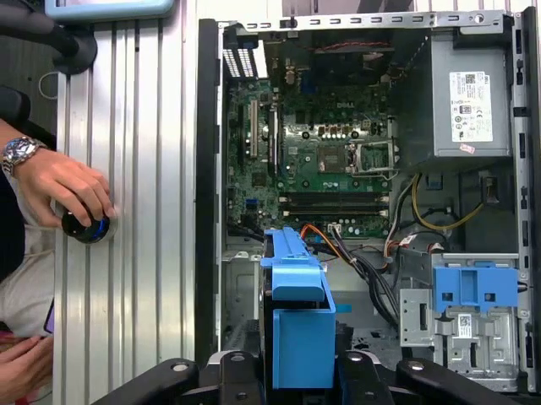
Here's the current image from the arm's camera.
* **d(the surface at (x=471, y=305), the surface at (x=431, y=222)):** 18 cm.
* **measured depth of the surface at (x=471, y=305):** 34 cm.
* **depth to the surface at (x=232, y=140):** 52 cm.
